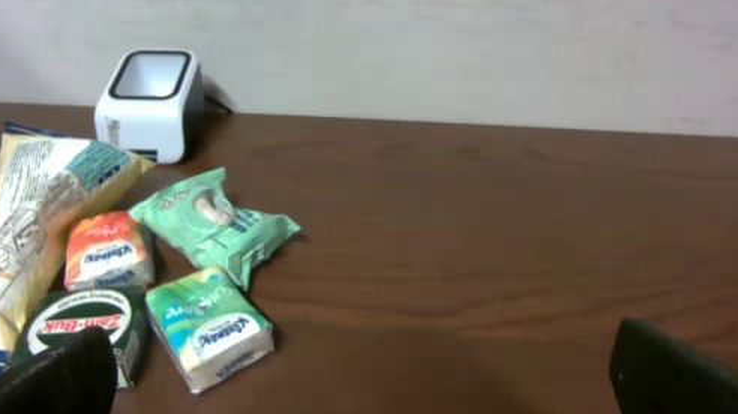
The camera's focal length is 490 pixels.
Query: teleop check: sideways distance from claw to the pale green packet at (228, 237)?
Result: left 9 centimeters
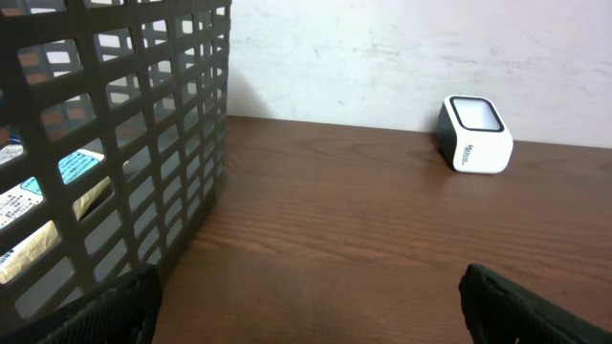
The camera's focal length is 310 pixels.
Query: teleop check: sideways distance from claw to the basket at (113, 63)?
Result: left 9 centimeters
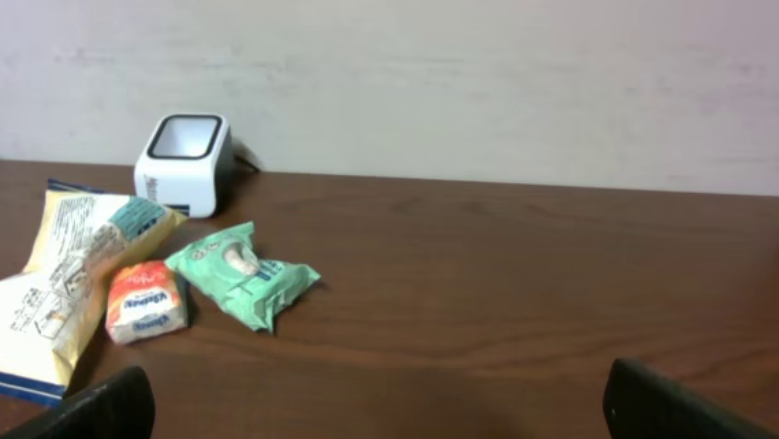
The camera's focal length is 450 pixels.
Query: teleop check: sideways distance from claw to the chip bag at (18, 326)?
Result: left 23 centimeters
